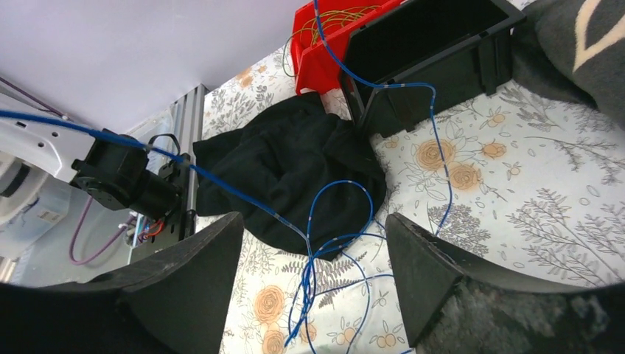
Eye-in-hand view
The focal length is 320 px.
> Horizontally, is the black box near column 437, row 43 to the left or right of the gripper in the frame?
right
> in this photo, which way does the black box near column 437, row 43 have to slide to end up at the red box near column 315, row 68: right or left?
left
> fingertips past the black box near column 437, row 43 after moving the gripper 20 cm forward? True or false?
False
